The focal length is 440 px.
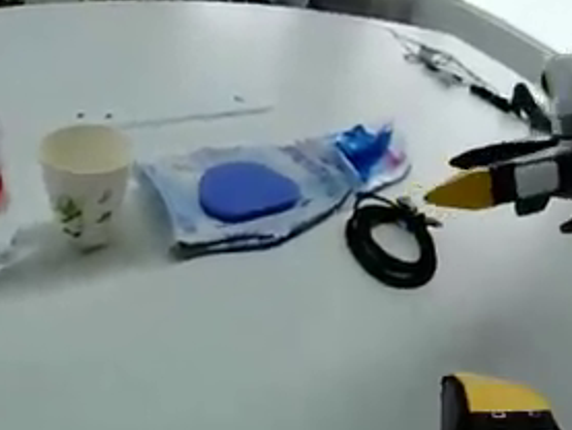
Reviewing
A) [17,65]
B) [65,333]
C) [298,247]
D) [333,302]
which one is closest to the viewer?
[65,333]

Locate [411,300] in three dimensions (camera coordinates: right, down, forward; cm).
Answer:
(11.9, 7.8, 39.0)

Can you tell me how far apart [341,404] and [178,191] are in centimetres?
23.2

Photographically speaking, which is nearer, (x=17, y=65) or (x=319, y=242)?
(x=319, y=242)

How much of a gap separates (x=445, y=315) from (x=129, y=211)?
308mm

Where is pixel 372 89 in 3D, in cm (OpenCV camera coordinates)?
(17.5, -23.6, 81.5)

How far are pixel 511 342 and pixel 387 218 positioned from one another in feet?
0.628

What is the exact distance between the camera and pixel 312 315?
34.3cm

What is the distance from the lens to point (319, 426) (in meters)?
0.269

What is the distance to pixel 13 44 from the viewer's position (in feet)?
1.957

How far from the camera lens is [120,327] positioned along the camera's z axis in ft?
0.917

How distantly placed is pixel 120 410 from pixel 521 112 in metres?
1.198

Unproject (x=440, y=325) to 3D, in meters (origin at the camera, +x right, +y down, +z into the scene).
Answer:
(0.146, 0.099, 0.377)

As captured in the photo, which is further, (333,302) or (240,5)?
(240,5)

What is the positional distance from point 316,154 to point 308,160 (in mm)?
17

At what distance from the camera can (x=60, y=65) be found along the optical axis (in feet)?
1.861

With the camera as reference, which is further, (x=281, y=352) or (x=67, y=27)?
(x=67, y=27)

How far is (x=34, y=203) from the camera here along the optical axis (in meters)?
0.341

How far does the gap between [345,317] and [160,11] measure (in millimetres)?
850

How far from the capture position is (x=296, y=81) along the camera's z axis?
732mm

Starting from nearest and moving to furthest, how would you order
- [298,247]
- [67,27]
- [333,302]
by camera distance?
1. [333,302]
2. [298,247]
3. [67,27]

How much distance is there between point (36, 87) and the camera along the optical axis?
496 mm

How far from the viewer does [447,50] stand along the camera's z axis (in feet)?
4.741
